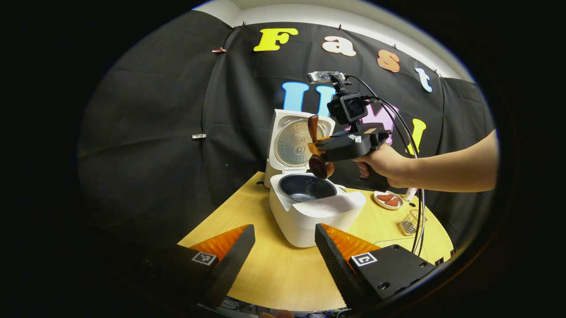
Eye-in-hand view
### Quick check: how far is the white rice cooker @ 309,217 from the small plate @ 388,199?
My estimate is 66.0 cm.

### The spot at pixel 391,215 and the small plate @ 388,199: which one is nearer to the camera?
That would be the spot at pixel 391,215.

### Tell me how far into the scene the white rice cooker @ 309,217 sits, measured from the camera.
28.7 cm or so.

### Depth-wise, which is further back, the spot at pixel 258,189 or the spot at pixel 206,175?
The spot at pixel 206,175 is the more distant one.

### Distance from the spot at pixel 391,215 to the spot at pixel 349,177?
38.6 cm or so.

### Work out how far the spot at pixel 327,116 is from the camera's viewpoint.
The spot at pixel 327,116 sits about 74.7 cm away.

